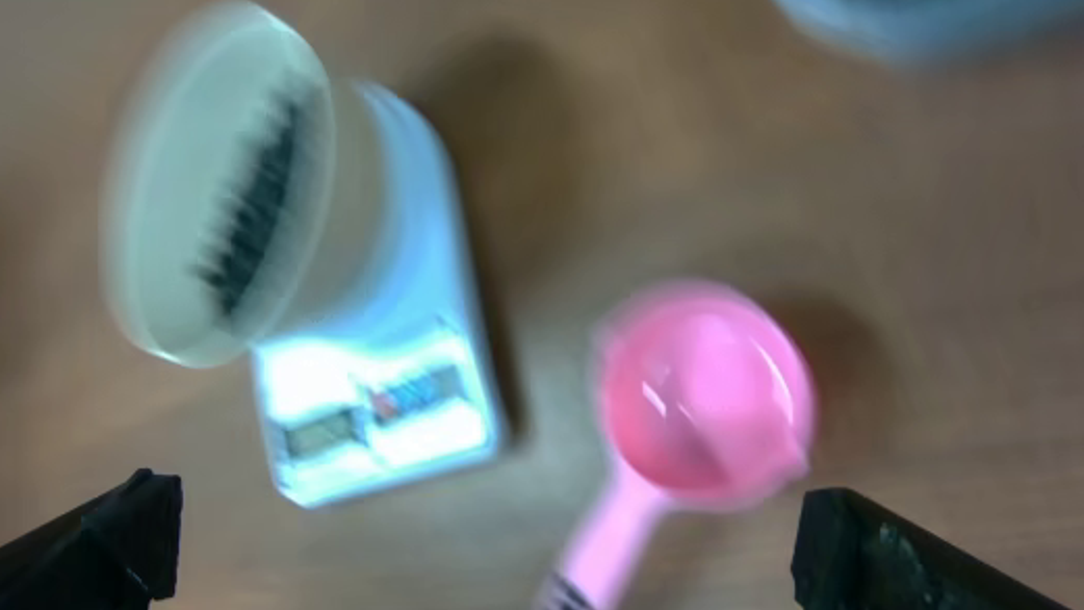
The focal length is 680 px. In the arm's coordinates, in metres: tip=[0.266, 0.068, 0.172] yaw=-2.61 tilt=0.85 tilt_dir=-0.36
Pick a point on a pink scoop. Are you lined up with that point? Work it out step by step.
Pink scoop: at (708, 404)
Where the gripper would land if lowered straight down: (773, 454)
Offset right in the picture: about -0.023 m
Offset up in the picture: about 0.016 m
Picture right, in the arm's axes = (cos(yaw), sin(yaw)) = (cos(-2.61), sin(-2.61)) = (-0.862, -0.507)
Picture up, in the arm's axes = (-sin(yaw), cos(yaw)) = (0.507, -0.862)
Move = offset right * picture right + offset up * picture up = -0.023 * (-0.862, -0.507) + 0.016 * (0.507, -0.862) = (0.028, -0.002) m
Goal = tip + move = (0.266, 0.068) + (0.028, -0.002) = (0.294, 0.066) m
Distance to move = sqrt(0.028^2 + (-0.002)^2) = 0.028 m
Lined up (within 0.02 m)? 0.028 >= 0.02, so no
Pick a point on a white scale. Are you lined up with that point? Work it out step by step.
White scale: at (379, 409)
Where the gripper would land if lowered straight down: (773, 454)
Offset right in the picture: about -0.192 m
Offset up in the picture: about 0.013 m
Picture right, in the arm's axes = (cos(yaw), sin(yaw)) = (cos(-2.61), sin(-2.61)) = (-0.862, -0.507)
Picture up, in the arm's axes = (-sin(yaw), cos(yaw)) = (0.507, -0.862)
Move = offset right * picture right + offset up * picture up = -0.192 * (-0.862, -0.507) + 0.013 * (0.507, -0.862) = (0.172, 0.086) m
Goal = tip + move = (0.266, 0.068) + (0.172, 0.086) = (0.438, 0.154) m
Distance to move = sqrt(0.172^2 + 0.086^2) = 0.192 m
Lined up (within 0.02 m)? 0.192 >= 0.02, so no
